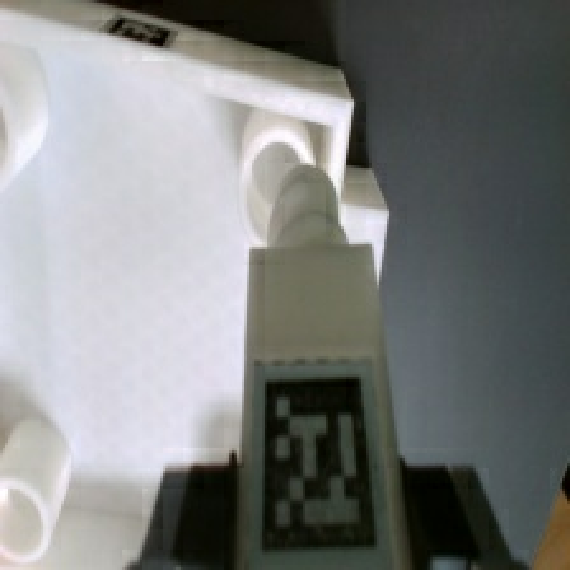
Q1. Is pixel (202, 360) nearer to the point the photo was taken from than pixel (281, 64)? Return a boolean.
A1. false

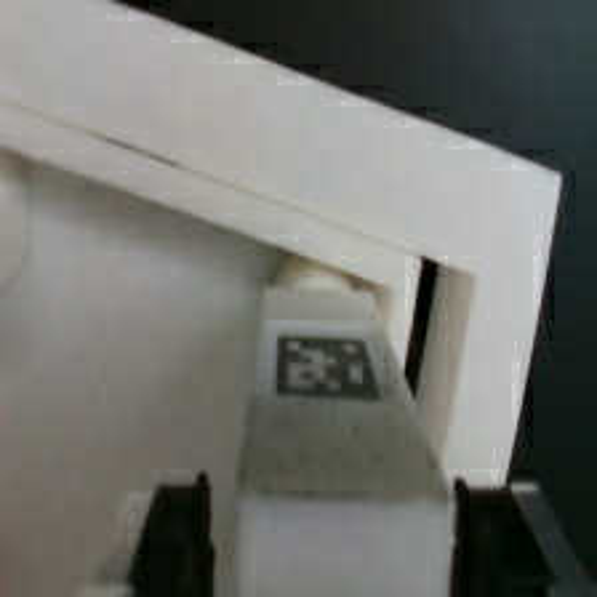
Q2. Is pixel (577, 451) nearer to the point the photo was taken from than pixel (507, 227)? Return a boolean.
A2. false

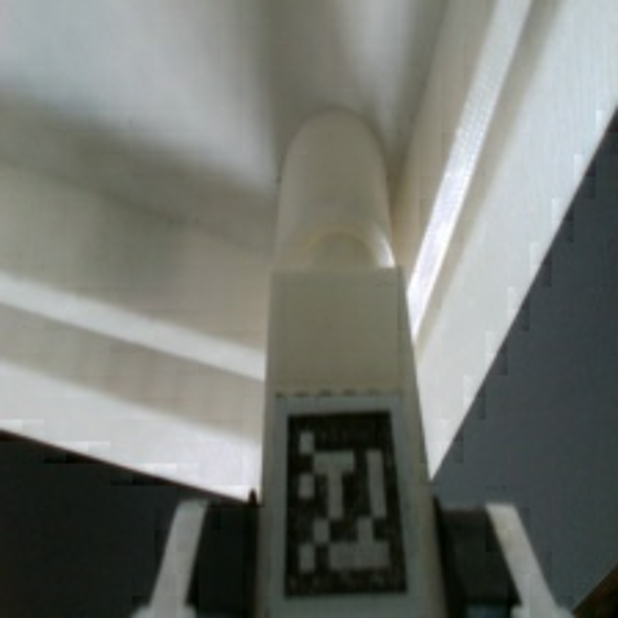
Q3. Is pixel (128, 542) nearer to the point the photo was taken from than pixel (486, 122)? Return a boolean.
A3. false

